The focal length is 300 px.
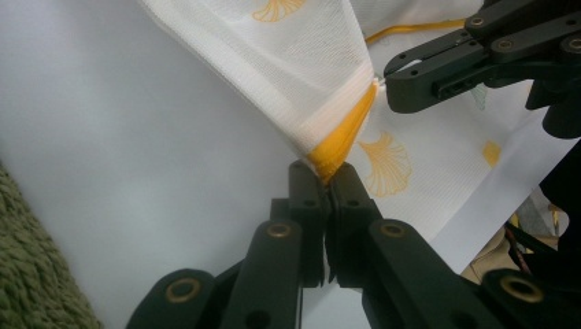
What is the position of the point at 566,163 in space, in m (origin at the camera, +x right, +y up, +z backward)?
(0.306, 0.001, -0.327)

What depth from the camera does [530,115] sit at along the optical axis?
0.29 metres

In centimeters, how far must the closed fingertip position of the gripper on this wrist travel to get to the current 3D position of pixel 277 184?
6.3

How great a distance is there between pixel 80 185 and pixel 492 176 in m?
0.30

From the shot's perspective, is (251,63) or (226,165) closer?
(251,63)

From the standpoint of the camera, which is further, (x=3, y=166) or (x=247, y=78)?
(x=3, y=166)

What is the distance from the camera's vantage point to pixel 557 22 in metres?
0.12

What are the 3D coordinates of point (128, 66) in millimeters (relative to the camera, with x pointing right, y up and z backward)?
(-82, 49, -148)

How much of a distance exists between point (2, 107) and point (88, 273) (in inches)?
3.15

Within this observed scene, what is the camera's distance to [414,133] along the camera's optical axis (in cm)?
22.5

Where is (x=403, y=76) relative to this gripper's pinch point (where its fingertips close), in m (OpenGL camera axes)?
(0.041, 0.048, -0.021)

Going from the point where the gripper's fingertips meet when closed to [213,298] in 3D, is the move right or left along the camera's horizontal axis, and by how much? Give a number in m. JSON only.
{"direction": "left", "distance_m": 0.025}

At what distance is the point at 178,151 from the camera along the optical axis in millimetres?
153

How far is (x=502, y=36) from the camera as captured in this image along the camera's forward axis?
0.14 m

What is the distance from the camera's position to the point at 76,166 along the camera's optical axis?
0.439 ft

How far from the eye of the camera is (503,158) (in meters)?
0.27

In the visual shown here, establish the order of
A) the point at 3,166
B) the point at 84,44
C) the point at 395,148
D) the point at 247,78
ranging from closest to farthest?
the point at 247,78 → the point at 3,166 → the point at 84,44 → the point at 395,148

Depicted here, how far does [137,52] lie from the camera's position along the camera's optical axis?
0.496 feet

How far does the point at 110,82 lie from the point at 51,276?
88 millimetres

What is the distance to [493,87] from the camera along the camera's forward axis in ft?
0.44

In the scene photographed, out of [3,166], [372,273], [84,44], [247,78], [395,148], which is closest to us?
[372,273]

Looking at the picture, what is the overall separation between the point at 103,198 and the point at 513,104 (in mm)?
339

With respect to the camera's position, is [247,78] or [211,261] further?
[211,261]

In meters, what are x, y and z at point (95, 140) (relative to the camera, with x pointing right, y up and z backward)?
(-0.092, 0.011, -0.138)

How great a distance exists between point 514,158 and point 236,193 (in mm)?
261

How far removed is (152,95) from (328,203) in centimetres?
11.2

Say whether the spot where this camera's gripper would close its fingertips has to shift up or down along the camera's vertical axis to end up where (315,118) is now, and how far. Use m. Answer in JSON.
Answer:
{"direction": "up", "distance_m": 0.023}
